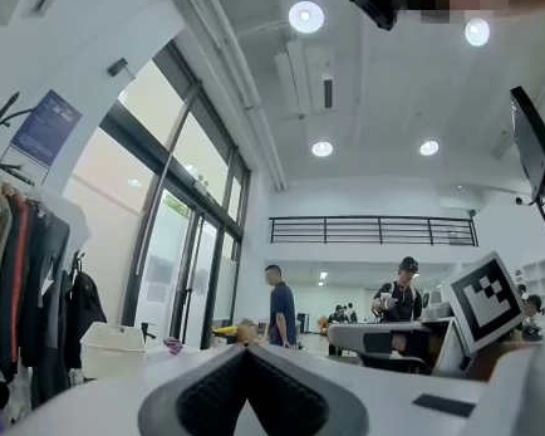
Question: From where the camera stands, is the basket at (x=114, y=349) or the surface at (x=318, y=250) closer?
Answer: basket at (x=114, y=349)

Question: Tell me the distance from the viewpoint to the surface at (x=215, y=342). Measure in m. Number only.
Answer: 2.68

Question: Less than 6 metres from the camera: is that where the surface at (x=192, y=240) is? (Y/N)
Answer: Y

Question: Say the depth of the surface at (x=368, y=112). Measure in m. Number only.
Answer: 4.27

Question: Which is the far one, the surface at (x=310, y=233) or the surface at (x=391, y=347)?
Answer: surface at (x=310, y=233)

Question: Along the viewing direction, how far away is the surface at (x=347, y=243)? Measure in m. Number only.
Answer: 4.94

